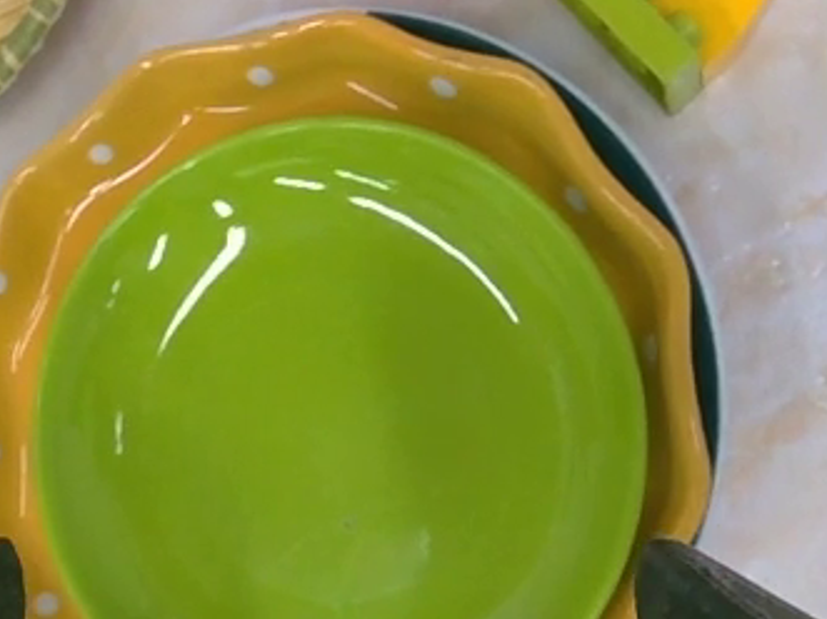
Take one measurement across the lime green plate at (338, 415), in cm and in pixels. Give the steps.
Actual span ≈ 14.9 cm
Edge pixels: (78, 598), (603, 283)
Span in pixels = √((603 − 78)² + (598 − 283)²) = 612 px
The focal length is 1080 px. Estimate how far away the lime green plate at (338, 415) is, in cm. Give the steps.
Distance from the camera = focal length × actual span ÷ span in pixels = 1080 × 14.9 ÷ 612 = 26.3 cm
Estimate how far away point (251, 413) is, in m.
0.270
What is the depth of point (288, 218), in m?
0.262
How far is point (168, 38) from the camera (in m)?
0.311
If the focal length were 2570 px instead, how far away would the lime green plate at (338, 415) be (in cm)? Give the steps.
Distance from the camera = focal length × actual span ÷ span in pixels = 2570 × 14.9 ÷ 612 = 62.6 cm
